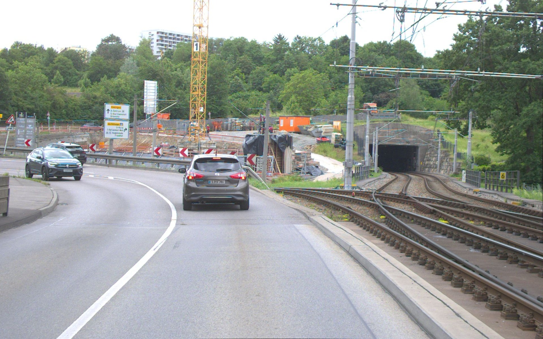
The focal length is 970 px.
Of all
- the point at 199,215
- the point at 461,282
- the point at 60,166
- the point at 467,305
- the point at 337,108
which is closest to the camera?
the point at 467,305

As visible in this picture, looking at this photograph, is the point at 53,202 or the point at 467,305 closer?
the point at 467,305

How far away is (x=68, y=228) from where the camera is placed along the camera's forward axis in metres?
19.3

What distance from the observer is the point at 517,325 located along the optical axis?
926 cm

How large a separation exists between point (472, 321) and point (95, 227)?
12768mm

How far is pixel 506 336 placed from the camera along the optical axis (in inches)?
340

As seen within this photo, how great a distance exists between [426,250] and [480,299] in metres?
4.42

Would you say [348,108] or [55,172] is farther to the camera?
[348,108]

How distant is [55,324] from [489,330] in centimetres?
377

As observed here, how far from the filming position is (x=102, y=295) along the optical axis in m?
10.4

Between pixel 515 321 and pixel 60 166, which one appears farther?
pixel 60 166

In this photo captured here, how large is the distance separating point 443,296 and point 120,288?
11.8 ft

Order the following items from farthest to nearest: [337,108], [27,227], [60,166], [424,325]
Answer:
[337,108] > [60,166] > [27,227] > [424,325]

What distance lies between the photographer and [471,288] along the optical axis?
1132 cm

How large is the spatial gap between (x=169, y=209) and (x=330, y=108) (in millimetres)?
31383

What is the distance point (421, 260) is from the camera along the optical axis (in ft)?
48.4

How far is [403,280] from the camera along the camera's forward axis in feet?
35.8

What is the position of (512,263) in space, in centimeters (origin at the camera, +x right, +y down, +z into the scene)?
(380, 151, 1517)

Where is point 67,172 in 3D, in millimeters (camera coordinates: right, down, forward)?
(-9353, 304, 44856)

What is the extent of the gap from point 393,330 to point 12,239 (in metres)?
9.84

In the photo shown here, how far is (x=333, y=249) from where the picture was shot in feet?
51.8

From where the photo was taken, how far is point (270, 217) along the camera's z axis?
75.5ft

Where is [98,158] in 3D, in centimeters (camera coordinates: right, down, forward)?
(-1144, -52, 6466)
